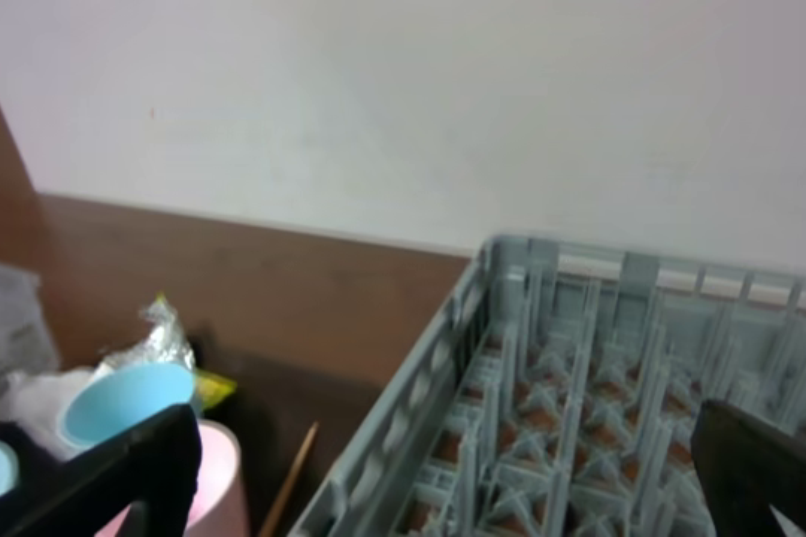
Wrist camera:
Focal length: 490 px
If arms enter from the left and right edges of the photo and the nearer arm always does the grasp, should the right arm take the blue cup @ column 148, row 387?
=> no
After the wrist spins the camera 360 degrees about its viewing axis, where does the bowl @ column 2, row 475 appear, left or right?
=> left
